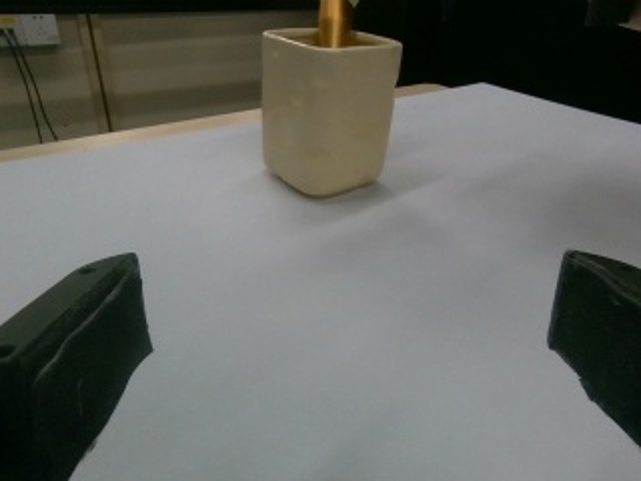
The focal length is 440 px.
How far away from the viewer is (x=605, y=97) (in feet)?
2.655

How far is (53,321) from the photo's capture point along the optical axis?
0.065 metres

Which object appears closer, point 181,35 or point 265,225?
point 265,225

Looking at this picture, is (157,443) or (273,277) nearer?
(157,443)

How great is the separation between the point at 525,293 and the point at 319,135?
0.534 feet

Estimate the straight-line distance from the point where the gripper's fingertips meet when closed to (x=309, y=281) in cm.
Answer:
13.7

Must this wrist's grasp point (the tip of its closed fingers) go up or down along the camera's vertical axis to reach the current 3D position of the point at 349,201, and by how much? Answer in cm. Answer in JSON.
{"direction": "up", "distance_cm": 3.6}

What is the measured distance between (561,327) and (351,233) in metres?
0.212

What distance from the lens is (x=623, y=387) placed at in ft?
0.242

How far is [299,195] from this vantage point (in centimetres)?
33.6

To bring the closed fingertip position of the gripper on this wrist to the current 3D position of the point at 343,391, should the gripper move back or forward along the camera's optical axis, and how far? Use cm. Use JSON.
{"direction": "forward", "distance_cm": 7.4}

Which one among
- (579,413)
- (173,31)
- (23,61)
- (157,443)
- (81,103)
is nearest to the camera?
(157,443)

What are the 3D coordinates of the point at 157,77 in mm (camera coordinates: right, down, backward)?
(-550, -549, -1432)

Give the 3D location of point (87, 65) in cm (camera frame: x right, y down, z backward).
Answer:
(-70.4, -52.9, -127.1)

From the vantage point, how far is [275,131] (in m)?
0.326

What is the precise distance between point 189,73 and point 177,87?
0.065m

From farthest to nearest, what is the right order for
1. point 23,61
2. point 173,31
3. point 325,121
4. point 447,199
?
1. point 173,31
2. point 23,61
3. point 447,199
4. point 325,121

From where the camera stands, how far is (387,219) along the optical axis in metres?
0.315

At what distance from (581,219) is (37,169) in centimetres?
43.1

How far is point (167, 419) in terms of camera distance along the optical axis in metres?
0.168

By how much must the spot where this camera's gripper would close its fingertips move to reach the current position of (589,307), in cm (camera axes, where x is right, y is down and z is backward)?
(4.3, 0.6, 3.3)

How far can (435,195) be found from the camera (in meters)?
0.354

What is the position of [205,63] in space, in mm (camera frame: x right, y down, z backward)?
(-410, -629, -1520)

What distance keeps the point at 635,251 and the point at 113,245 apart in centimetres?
34.6

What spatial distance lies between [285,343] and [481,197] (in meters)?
0.225

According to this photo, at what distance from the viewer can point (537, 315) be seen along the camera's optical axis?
23.8 cm
